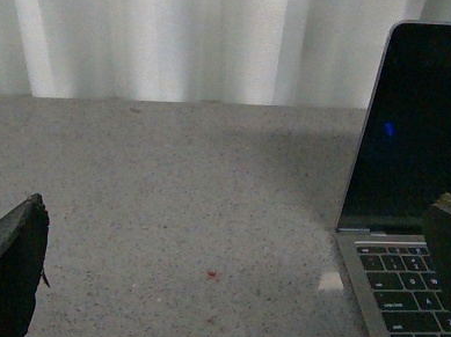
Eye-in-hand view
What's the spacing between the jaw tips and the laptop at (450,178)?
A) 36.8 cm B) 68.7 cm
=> A
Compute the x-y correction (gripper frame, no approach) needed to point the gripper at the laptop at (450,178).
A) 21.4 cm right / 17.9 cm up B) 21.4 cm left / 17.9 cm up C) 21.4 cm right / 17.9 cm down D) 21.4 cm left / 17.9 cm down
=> C
